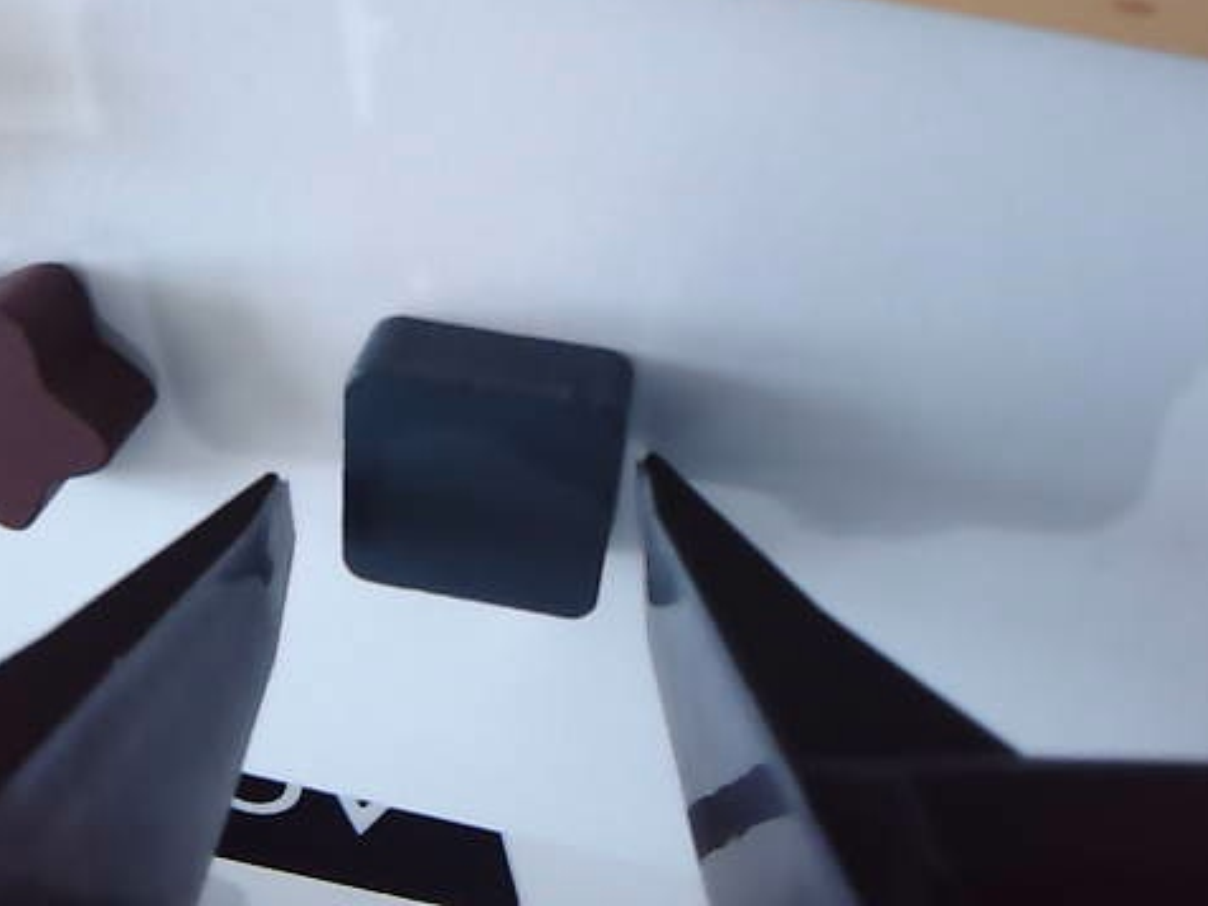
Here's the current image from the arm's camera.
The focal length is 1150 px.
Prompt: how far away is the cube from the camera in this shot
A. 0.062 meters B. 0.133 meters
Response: B

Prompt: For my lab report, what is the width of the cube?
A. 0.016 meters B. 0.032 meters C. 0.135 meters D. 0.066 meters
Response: B

